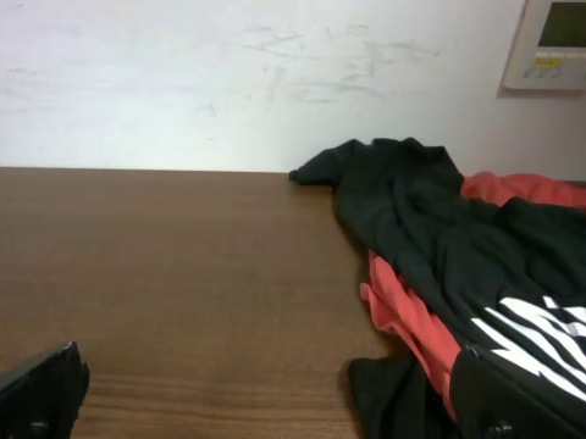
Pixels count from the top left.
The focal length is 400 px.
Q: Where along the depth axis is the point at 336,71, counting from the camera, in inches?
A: 22 in
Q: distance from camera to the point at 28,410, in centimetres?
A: 7 cm
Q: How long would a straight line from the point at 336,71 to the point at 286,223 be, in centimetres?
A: 23 cm
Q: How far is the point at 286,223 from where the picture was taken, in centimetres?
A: 49 cm
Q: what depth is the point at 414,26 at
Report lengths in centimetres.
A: 53 cm
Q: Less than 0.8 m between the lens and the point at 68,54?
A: yes
